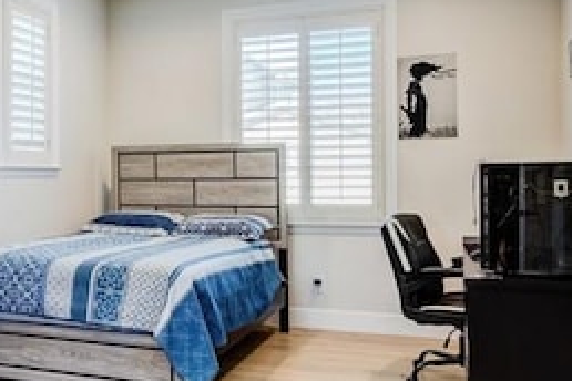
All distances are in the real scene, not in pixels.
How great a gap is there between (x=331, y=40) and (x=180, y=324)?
2767 millimetres

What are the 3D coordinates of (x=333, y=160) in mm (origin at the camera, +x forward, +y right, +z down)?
(5033, 324, -223)

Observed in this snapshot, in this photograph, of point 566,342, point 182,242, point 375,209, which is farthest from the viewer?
point 375,209

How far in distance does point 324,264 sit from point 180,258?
1856 millimetres

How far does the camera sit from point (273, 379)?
378 cm

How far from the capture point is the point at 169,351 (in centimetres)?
296

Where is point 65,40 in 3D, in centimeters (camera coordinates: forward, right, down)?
(482, -165, -111)

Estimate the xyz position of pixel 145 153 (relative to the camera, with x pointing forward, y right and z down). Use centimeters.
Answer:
(521, -112, -29)

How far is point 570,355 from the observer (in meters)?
2.74

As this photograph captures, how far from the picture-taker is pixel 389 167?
492cm

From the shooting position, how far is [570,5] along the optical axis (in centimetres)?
435

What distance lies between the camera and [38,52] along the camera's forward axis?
4.47 metres

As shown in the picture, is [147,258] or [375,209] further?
[375,209]

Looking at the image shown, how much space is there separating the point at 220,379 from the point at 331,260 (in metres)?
1.55

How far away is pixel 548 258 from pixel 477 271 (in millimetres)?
287

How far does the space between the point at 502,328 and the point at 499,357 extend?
114 millimetres

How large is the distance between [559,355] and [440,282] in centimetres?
131

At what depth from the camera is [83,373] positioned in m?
3.16

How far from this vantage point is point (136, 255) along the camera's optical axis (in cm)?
338

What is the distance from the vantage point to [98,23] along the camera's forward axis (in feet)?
17.5

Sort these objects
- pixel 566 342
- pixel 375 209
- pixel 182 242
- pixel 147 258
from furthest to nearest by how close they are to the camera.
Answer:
pixel 375 209 > pixel 182 242 > pixel 147 258 > pixel 566 342

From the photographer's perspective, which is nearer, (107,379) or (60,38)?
(107,379)
